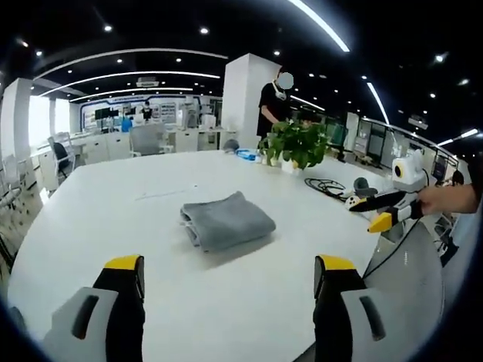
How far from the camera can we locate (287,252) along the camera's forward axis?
33.0cm

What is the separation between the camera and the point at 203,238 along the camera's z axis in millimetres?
280

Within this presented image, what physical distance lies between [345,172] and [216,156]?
100.3 centimetres

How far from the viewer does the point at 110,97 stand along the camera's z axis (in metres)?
4.31

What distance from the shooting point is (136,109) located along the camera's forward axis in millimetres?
4593

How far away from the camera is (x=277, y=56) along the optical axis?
306.0 cm

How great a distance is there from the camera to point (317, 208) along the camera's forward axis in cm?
54.1

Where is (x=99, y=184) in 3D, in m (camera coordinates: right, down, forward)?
(-0.616, 0.009, 0.512)

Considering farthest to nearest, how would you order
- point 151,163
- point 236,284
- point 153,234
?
point 151,163 > point 153,234 > point 236,284

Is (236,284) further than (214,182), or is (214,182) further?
(214,182)

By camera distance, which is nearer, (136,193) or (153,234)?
(153,234)

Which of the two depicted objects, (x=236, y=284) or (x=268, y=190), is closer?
(x=236, y=284)

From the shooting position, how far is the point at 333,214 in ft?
1.67

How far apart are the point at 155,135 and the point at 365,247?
105.59 inches

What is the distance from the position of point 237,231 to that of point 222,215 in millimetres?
58

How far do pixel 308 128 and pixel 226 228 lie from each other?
2.238 feet

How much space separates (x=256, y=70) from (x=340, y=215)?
369.4cm

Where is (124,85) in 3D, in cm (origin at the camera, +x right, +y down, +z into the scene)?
(-460.4, -384.7, 439.2)

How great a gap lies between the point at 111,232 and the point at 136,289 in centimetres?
36.3

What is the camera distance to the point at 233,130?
351.2cm

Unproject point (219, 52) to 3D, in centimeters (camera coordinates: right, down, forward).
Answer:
(-53.3, -324.8, 314.8)

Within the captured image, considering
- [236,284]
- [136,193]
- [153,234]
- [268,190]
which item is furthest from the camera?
[268,190]

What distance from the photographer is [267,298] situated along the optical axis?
8.68 inches
